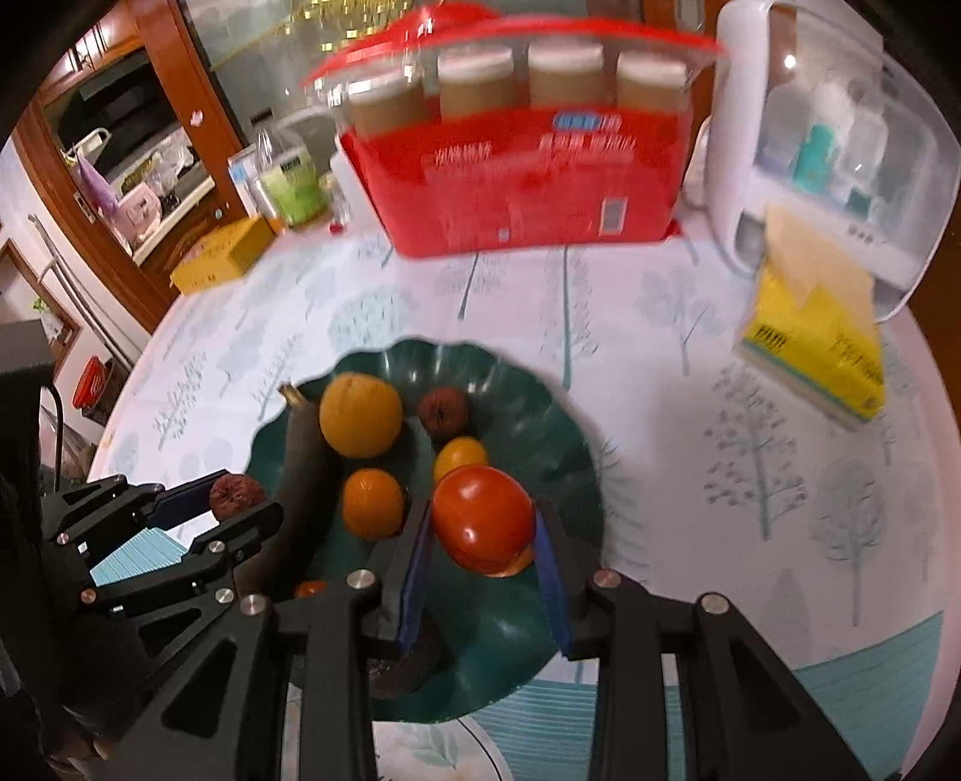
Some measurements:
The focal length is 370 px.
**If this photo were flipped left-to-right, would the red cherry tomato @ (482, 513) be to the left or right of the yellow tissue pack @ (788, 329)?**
right

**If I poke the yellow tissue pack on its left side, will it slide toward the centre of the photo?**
no

